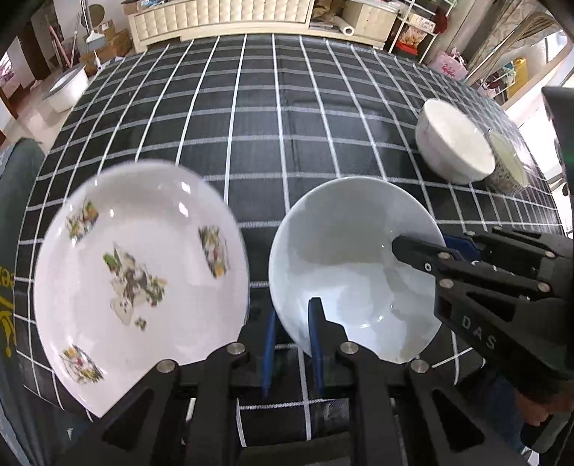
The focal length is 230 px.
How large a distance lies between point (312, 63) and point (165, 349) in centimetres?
37.6

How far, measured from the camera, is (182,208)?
0.452ft

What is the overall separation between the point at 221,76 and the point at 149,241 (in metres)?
0.233

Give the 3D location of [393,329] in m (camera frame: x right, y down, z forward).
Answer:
(0.067, 0.060, 0.125)

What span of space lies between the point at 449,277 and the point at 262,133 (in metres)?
0.195

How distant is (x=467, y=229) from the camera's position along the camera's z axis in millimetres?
201

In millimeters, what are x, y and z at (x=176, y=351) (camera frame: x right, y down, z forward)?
(-68, 71, 116)

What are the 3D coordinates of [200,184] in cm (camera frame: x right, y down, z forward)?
(-5.2, -3.0, 13.1)

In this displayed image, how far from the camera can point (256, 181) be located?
0.187 m

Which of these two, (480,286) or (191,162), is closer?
(480,286)

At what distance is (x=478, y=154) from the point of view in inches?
7.68

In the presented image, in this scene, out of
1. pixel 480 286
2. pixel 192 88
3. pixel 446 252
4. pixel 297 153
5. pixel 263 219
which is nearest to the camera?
pixel 480 286

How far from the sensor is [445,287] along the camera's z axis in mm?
86

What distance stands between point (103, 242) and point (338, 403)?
20.8 centimetres

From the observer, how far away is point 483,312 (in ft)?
0.203

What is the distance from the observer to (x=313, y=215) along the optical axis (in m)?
0.129

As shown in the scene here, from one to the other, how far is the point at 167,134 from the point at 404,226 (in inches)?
9.01

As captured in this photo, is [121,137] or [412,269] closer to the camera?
[412,269]

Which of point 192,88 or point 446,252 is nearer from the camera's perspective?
point 446,252

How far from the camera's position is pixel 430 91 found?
30.3 cm

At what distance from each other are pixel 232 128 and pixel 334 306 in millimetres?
184

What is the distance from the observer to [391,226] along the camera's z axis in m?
0.142

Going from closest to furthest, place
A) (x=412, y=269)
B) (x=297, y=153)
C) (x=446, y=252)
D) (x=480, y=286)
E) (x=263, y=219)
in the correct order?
(x=480, y=286)
(x=446, y=252)
(x=412, y=269)
(x=263, y=219)
(x=297, y=153)
